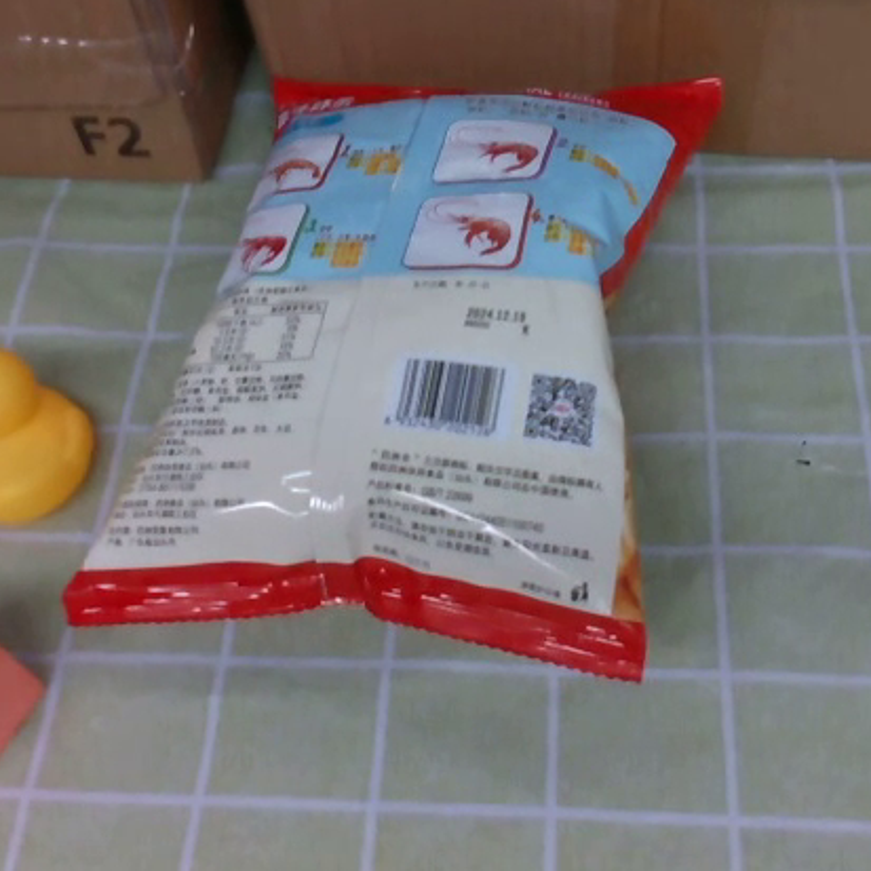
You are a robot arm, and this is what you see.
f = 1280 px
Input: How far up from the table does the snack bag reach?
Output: As it sits, the snack bag is 2.8 inches tall.
